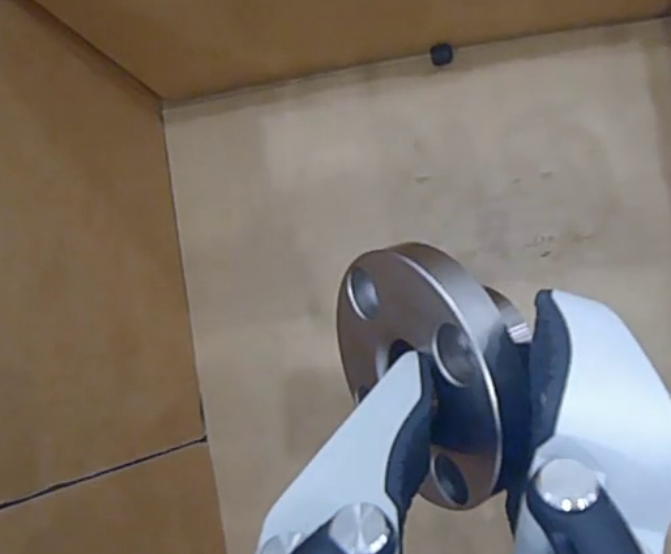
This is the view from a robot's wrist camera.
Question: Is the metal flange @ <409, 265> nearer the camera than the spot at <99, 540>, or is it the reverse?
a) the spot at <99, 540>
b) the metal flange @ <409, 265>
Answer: b

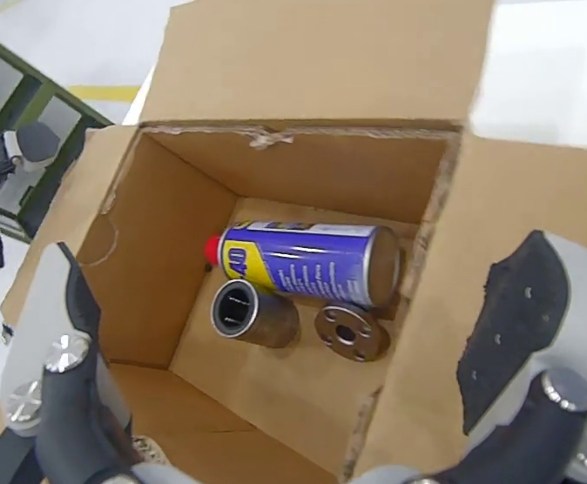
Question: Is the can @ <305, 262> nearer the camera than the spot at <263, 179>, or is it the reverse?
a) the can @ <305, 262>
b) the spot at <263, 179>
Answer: a

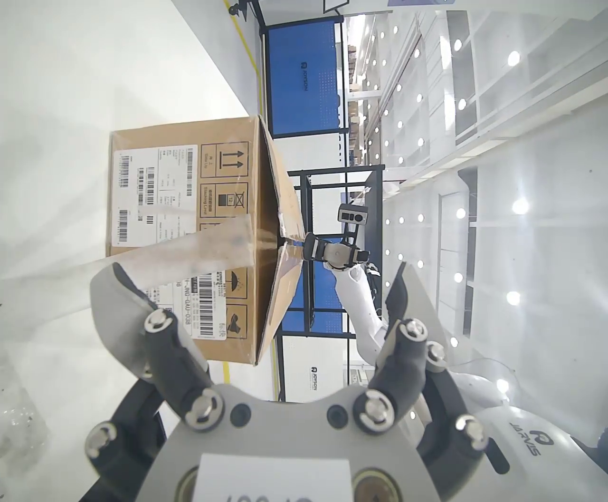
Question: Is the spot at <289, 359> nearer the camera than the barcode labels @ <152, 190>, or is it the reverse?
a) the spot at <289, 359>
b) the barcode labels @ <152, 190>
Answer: b

